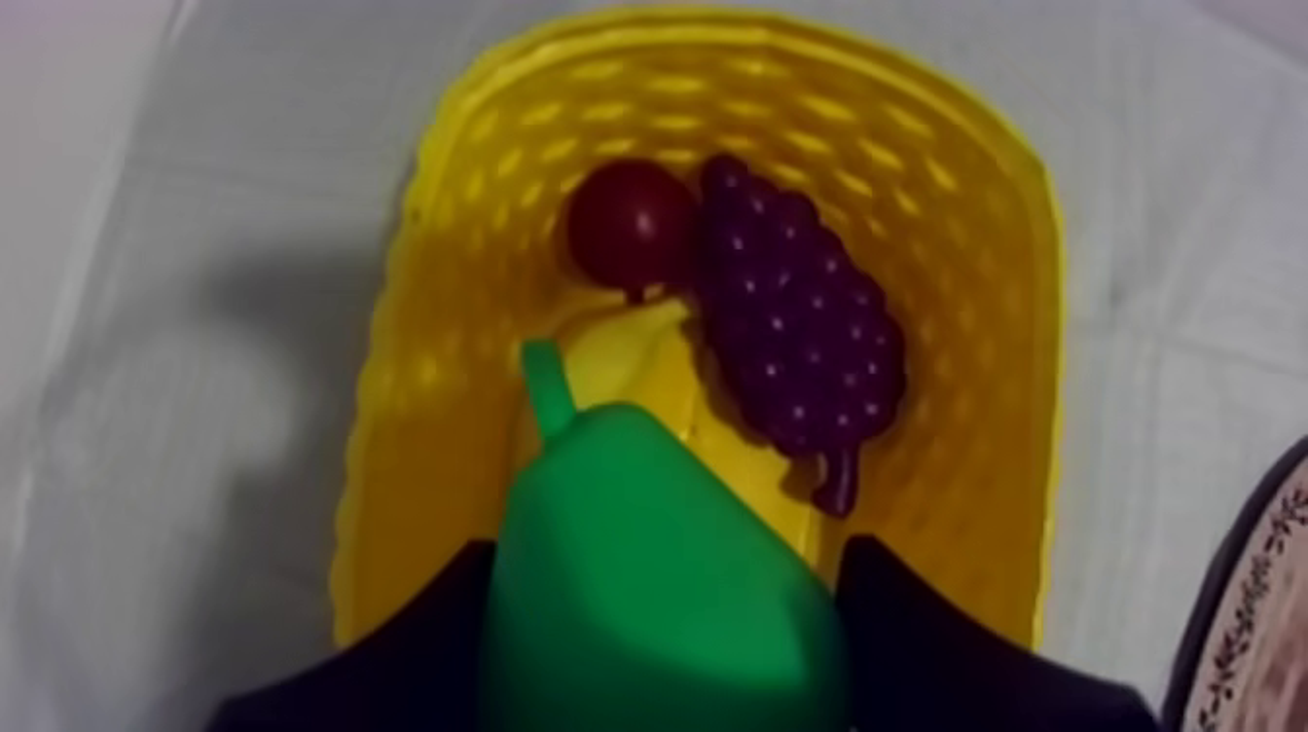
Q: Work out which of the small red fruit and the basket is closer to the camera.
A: The basket.
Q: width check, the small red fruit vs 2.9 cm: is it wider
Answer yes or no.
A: Yes.
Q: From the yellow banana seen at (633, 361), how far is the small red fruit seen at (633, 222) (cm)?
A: About 5.2 cm.
